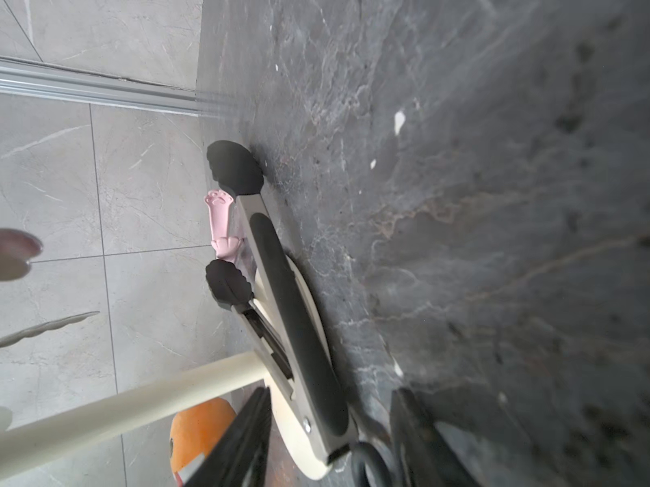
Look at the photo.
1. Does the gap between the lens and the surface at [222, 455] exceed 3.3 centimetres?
Yes.
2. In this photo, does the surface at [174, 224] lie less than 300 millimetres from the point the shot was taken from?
No.
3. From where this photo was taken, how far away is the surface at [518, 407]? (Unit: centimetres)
6.0 centimetres, roughly.
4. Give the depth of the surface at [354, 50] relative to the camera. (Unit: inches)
Approximately 3.9 inches.
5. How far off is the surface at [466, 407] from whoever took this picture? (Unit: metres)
I'd say 0.072 metres.
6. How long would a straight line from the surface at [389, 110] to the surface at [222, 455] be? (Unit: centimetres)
~9.9 centimetres
